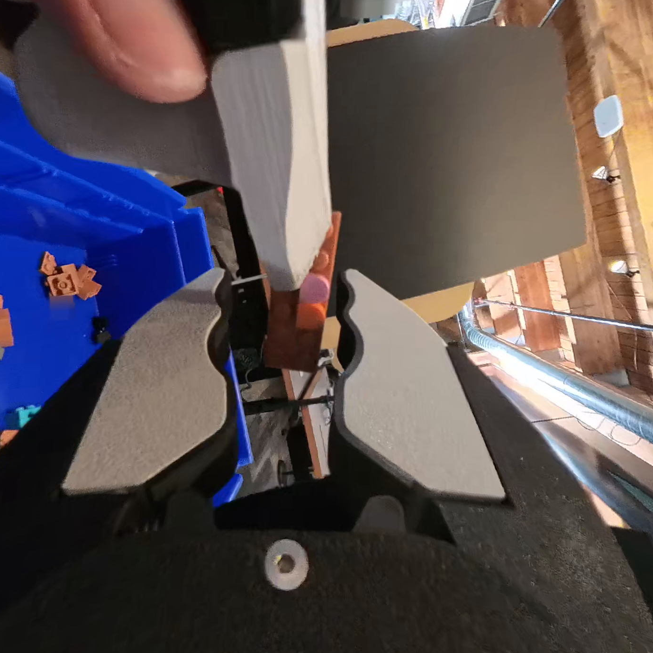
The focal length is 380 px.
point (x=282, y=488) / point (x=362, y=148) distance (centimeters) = 37.0
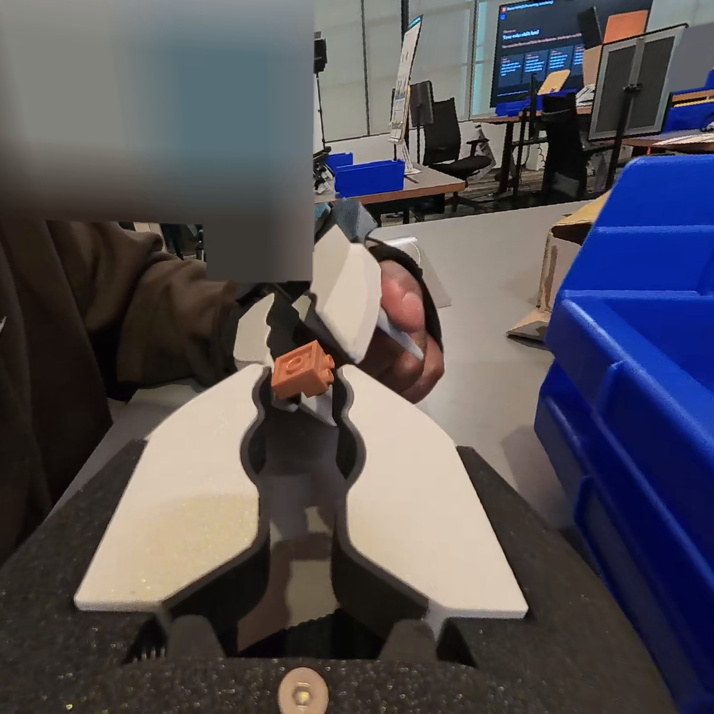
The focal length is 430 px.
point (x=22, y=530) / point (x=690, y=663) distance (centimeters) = 29.4
